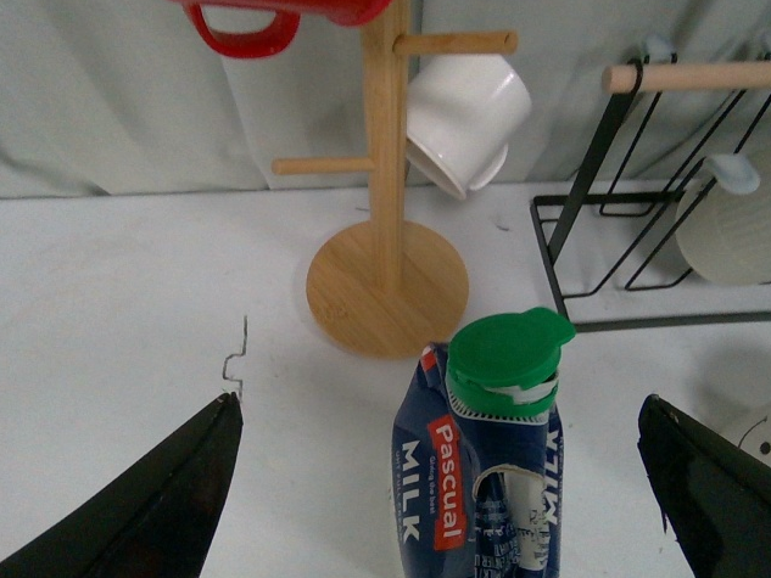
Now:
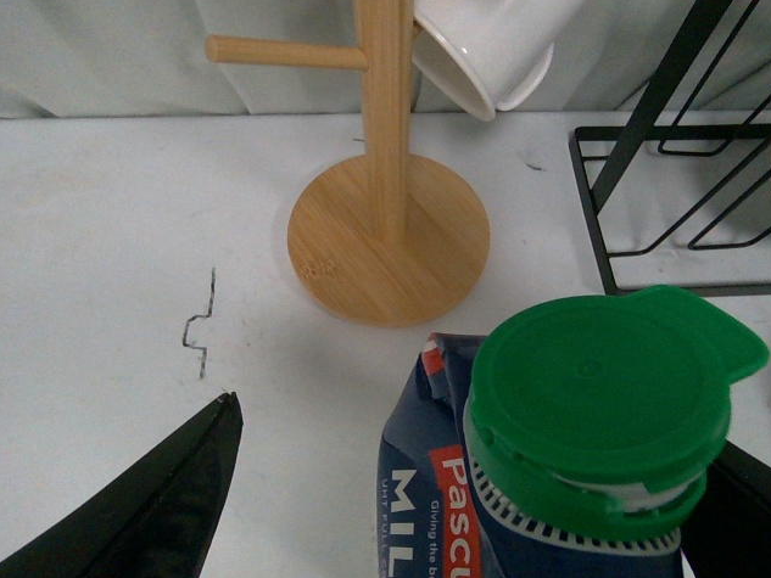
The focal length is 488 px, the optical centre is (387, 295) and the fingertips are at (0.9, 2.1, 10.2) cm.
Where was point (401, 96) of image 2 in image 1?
[398, 186]
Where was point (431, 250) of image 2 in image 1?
[422, 296]
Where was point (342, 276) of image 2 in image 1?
[352, 319]
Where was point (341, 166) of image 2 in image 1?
[348, 231]
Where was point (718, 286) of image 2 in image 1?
[650, 319]
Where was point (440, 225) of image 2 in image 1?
[429, 276]
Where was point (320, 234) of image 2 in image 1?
[333, 286]
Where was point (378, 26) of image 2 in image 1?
[383, 143]
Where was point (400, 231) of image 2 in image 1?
[397, 283]
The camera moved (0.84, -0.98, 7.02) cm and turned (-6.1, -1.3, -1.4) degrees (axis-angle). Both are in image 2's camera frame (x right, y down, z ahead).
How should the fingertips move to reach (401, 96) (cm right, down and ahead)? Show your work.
Same point in image 1: (398, 186)
Lens distortion: small
Without the rotation = (398, 186) rotated by (6.1, 1.3, 1.4) degrees = (413, 130)
Shift in y = 130 − 96 = 34 px
Pixels from centre = 130 − 295 = -165 px
Depth = (focal length × move down − pixels from centre × move ahead) / shift = (488 × (-0.98) − (-165) × 7.02) / 34 = (-478.24 − (-1158.3)) / 34 = 680.06 / 34 = 20.0 cm
Right of the camera = (x − centre x) × depth / focal length = (401 − 387) × 20.0 / 488 = 0.6 cm
Down from the camera = (y − centre y) × depth / focal length = (96 − 295) × 20.0 / 488 = -8.2 cm
Offset = (right, down, depth) − fingertips = (0.6, -8.2, 20.0) − (0.9, 2.1, 10.2) = (-0.3, -10.3, 9.8) cm
Between the fingers? no
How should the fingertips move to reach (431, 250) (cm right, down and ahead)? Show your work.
Same point in image 1: (422, 296)
Lens distortion: small
Without the rotation = (422, 296) rotated by (6.1, 1.3, 1.4) degrees = (434, 245)
Shift in y = 245 − 250 = -5 px, too small to triangulate
Estimated depth ≈ 29.0 cm
Right of the camera = (x − centre x) × depth / focal length = (431 − 387) × 29.0 / 488 = 2.6 cm
Down from the camera = (y − centre y) × depth / focal length = (250 − 295) × 29.0 / 488 = -2.7 cm
Offset = (right, down, depth) − fingertips = (2.6, -2.7, 29.0) − (0.9, 2.1, 10.2) = (1.7, -4.8, 18.8) cm
Between the fingers? no
